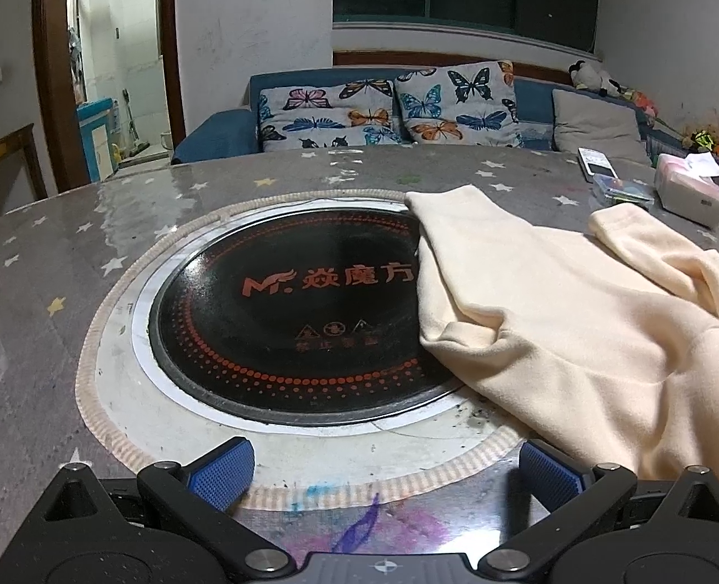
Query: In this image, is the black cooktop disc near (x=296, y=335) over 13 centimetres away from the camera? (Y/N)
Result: Y
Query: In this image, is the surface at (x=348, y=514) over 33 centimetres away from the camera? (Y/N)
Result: N
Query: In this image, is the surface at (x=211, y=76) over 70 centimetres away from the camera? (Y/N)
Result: Y
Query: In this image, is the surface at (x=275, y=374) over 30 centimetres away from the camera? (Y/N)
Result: N
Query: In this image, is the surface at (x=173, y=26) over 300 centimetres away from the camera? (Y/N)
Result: N
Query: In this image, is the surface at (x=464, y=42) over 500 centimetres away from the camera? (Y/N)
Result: N
